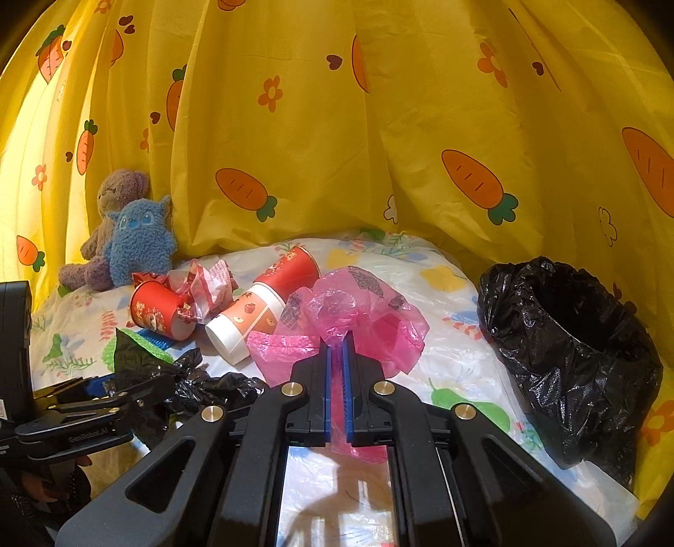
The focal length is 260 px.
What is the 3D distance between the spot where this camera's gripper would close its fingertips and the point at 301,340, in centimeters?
1.9

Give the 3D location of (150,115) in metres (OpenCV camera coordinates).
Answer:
(-0.434, -0.378, 0.411)

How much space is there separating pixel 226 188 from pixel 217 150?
0.093 m

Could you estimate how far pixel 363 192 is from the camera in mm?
492

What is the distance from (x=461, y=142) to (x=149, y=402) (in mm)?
536

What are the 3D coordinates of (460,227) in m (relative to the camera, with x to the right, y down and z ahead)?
(0.248, -0.096, 0.466)

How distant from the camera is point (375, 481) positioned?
143 mm

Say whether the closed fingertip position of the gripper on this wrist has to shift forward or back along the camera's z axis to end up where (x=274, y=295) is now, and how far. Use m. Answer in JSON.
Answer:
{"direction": "forward", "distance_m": 0.153}

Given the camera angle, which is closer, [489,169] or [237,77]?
[489,169]

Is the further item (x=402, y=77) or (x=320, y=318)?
(x=402, y=77)

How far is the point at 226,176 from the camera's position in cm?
53.0

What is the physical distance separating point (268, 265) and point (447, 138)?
41.7 cm

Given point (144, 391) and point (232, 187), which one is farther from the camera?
point (232, 187)

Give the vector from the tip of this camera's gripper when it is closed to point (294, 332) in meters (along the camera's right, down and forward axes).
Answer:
(-0.023, -0.005, 0.010)

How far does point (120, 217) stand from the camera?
454 mm

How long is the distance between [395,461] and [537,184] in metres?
0.472

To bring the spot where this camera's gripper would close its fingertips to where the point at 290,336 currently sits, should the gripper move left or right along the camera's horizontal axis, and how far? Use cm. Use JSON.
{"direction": "left", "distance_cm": 2.5}

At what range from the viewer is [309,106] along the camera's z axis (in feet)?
1.330

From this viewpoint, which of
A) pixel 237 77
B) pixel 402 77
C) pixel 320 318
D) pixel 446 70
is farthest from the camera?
pixel 237 77

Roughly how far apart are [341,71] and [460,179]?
293 mm

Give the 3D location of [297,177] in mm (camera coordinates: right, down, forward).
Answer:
(-76, -198, 495)

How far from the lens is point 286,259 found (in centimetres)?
37.1

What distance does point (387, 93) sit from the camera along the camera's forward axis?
1.365 ft

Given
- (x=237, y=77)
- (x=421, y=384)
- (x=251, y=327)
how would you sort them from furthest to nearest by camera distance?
(x=237, y=77) > (x=251, y=327) > (x=421, y=384)

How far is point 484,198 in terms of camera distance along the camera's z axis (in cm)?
39.8

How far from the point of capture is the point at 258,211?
577mm

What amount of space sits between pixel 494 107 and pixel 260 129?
462 millimetres
